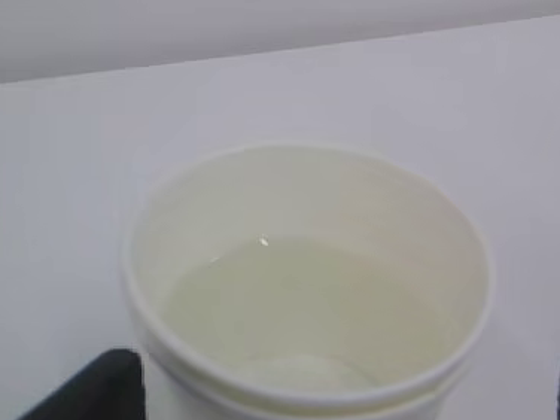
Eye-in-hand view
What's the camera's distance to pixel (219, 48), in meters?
0.405 m.
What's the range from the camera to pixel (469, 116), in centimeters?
35.0 cm.
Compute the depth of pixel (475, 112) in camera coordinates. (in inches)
13.9 in.
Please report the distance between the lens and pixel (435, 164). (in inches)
12.3 in.
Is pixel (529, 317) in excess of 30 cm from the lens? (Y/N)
N.
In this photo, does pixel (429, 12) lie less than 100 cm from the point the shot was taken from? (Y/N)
Y.
